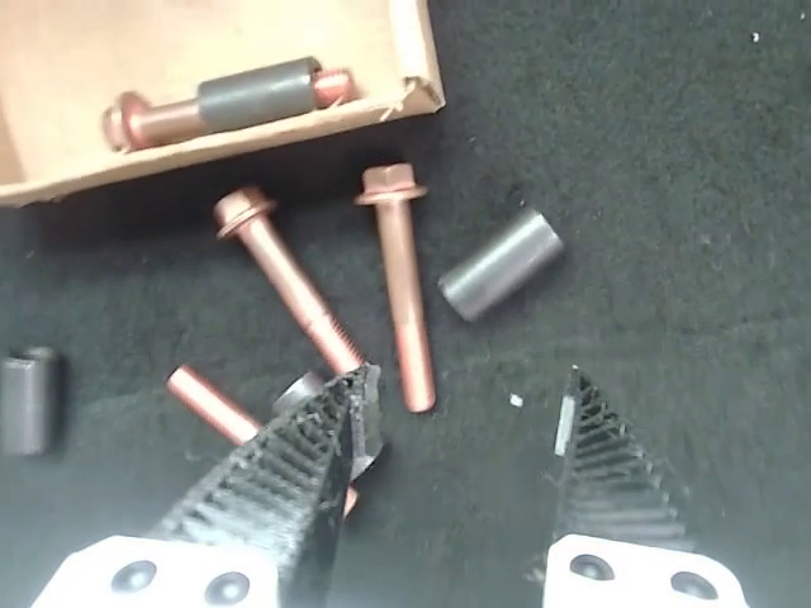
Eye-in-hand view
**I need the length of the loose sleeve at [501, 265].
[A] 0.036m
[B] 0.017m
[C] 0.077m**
[A] 0.036m

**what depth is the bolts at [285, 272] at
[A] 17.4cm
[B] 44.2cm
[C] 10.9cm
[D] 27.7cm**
[A] 17.4cm

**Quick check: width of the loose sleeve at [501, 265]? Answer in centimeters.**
1.6cm

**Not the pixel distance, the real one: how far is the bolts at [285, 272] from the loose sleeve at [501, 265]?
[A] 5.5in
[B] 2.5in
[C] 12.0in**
[B] 2.5in

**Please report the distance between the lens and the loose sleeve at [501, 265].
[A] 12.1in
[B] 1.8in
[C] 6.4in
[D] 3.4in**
[C] 6.4in

